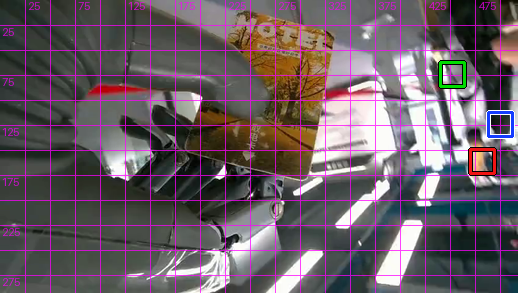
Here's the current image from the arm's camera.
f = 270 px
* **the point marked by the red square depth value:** 1.59 m
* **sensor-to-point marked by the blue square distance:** 1.46 m
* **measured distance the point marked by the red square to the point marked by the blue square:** 0.26 m
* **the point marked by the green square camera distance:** 1.50 m
